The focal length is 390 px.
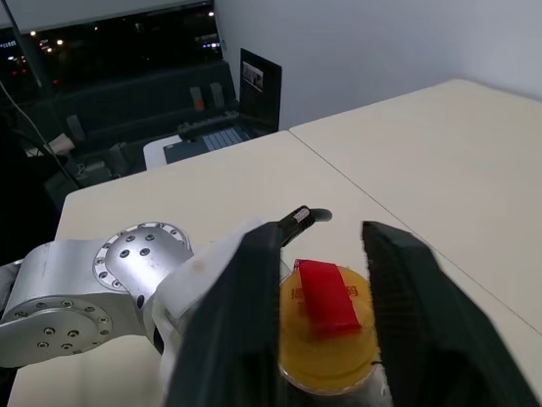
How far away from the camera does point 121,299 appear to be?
21.5 cm

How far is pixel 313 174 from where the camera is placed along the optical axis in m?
0.55

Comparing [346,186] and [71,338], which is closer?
[71,338]

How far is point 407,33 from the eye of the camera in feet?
2.81

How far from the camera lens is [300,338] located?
0.318ft

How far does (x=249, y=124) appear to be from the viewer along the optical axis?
103.4 centimetres

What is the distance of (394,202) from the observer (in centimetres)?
45.2

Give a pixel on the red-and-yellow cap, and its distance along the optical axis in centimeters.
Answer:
[327, 330], 9.6 centimeters

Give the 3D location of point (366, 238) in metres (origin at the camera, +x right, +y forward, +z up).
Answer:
(0.023, 0.093, -0.008)

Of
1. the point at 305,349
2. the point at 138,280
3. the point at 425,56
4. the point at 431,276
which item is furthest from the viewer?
the point at 425,56

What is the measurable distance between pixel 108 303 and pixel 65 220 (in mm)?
396

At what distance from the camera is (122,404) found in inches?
11.41

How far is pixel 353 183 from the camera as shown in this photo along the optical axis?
504 millimetres

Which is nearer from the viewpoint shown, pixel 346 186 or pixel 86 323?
pixel 86 323

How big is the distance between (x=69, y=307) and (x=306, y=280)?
0.17 meters

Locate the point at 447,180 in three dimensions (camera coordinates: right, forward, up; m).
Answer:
(0.219, 0.471, 0.028)

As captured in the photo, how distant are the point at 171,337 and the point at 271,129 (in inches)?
30.87
